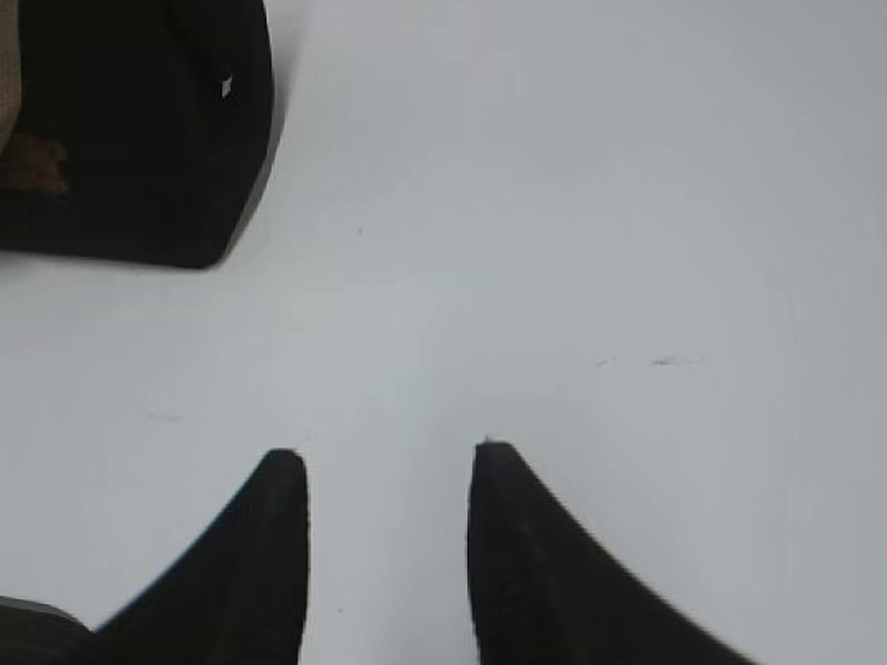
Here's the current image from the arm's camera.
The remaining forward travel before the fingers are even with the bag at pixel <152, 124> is 11.1 in.
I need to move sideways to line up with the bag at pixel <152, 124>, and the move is 4.1 in to the left.
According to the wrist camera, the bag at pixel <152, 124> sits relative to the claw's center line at 0.4 in up.
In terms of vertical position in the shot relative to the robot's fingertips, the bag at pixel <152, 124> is further up.
